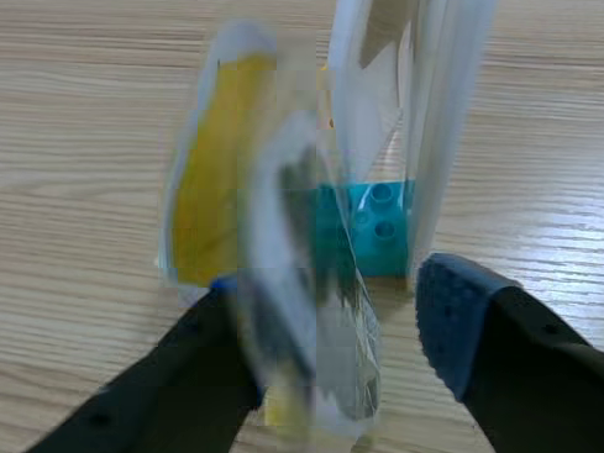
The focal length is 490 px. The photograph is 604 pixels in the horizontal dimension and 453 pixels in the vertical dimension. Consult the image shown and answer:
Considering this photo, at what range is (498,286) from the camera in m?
0.110

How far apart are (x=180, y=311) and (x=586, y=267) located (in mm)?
163

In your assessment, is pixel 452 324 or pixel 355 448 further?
pixel 355 448

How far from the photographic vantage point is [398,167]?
0.221 meters

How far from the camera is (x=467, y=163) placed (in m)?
0.218

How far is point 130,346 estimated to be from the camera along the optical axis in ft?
0.624

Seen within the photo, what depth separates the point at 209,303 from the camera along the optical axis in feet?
0.362

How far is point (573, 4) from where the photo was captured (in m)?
0.262

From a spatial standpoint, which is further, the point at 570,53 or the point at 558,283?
the point at 570,53

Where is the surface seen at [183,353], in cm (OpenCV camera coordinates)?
(-2.3, 2.4, 9.2)

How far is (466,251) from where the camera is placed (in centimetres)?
19.7

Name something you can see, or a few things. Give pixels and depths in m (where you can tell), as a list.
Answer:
- clear laminated leaf card (314, 324)
- yellow leaf card (211, 188)
- teal block (381, 230): 0.177 m

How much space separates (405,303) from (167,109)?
156 mm

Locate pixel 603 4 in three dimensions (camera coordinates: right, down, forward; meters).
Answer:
(0.162, -0.120, 0.260)

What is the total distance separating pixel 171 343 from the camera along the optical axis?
9.6 centimetres

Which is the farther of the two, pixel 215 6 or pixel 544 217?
pixel 215 6

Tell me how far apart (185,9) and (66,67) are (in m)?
0.075

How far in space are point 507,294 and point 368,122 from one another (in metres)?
0.105
